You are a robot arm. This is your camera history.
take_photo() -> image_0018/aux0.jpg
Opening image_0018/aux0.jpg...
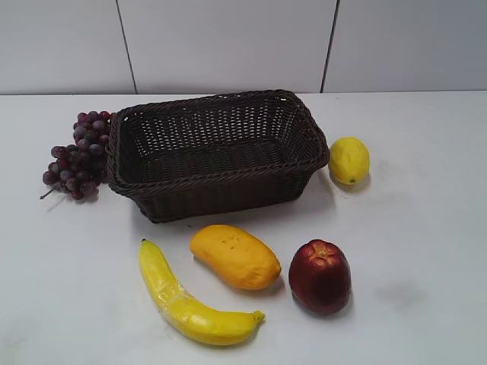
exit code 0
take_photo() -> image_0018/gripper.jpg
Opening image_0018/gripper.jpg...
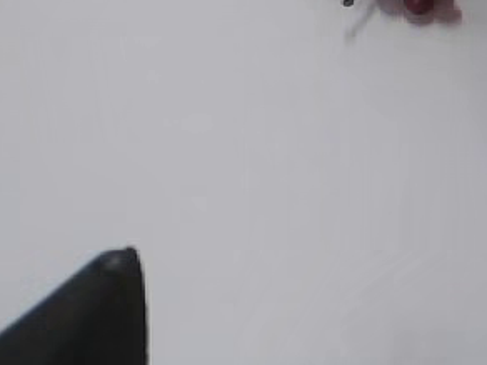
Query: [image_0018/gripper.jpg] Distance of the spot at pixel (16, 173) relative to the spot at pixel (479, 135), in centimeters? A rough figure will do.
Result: 22 centimeters.
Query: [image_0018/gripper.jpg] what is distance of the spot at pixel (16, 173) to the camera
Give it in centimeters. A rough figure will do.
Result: 39 centimeters.
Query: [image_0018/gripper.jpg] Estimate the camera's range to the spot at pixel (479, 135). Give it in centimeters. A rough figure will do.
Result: 39 centimeters.
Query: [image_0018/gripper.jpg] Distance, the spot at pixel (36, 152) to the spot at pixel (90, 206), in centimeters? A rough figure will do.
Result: 4 centimeters.
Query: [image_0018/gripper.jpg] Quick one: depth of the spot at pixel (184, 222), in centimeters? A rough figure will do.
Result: 37 centimeters.
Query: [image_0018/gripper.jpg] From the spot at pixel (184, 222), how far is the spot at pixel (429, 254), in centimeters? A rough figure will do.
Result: 11 centimeters.
